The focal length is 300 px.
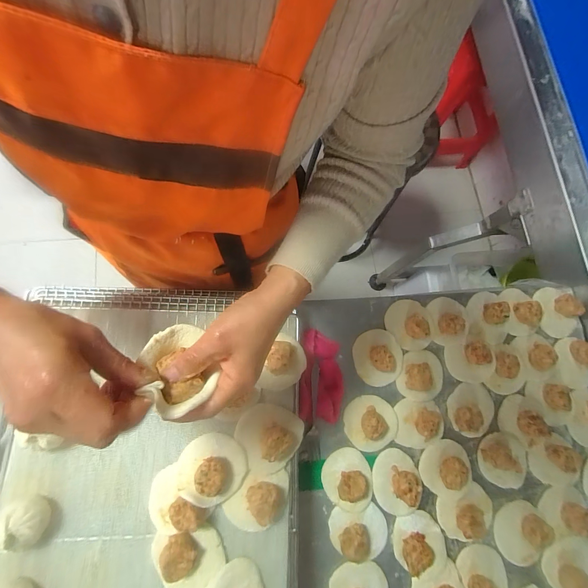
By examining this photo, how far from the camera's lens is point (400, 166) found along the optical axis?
1.008 feet

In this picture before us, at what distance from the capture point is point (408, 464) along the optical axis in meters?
0.49

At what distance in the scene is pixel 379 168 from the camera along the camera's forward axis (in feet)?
1.00

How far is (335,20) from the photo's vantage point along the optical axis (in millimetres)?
166

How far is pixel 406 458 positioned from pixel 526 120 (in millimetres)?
760

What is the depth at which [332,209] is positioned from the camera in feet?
0.96

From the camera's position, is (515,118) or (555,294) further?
(515,118)

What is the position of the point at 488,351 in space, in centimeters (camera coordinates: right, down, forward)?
(33.5, 9.9, 52.0)

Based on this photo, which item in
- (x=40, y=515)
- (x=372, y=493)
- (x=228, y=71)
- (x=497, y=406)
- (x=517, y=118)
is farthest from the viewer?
(x=517, y=118)

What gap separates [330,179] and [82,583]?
1.843 ft

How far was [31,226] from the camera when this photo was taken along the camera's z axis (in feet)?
3.94

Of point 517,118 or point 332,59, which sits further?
point 517,118

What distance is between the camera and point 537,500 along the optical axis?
490mm

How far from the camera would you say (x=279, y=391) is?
17.45 inches

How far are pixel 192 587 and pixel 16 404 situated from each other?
35.8 centimetres

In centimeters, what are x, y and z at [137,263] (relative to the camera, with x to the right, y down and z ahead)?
(-21.8, -4.2, 42.0)

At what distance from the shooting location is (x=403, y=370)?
0.53m

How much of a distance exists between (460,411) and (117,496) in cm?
52.6

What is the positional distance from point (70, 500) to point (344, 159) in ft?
1.74

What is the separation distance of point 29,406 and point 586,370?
0.78 metres

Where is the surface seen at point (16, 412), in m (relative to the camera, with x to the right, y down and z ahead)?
(-0.165, 0.070, 0.179)

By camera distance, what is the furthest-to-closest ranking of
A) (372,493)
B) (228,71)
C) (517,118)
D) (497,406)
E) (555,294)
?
(517,118) > (555,294) > (497,406) > (372,493) > (228,71)
